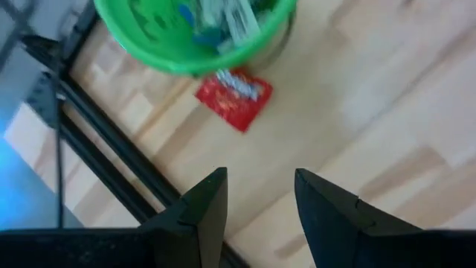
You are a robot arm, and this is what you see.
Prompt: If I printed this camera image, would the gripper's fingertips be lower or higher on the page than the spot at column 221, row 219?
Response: The gripper's fingertips are higher in the camera image.

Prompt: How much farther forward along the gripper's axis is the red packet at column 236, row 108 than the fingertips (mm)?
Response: Roughly 203 millimeters ahead of the tips.

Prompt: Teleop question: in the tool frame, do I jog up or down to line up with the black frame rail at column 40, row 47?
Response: Move up.

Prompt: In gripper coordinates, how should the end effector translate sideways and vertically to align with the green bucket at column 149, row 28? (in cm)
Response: The gripper should go 9.4 centimeters left and 7.3 centimeters up.

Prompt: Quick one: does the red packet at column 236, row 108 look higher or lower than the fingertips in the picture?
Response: The red packet at column 236, row 108 is higher in the picture.

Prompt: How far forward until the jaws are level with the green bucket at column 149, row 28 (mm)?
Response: Roughly 145 millimeters.

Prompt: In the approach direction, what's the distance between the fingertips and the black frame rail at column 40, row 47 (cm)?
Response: Roughly 26.4 centimeters ahead of the tips.

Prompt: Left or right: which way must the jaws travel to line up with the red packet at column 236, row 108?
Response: That's left.

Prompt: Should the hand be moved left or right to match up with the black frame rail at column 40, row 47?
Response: Left, no doubt.

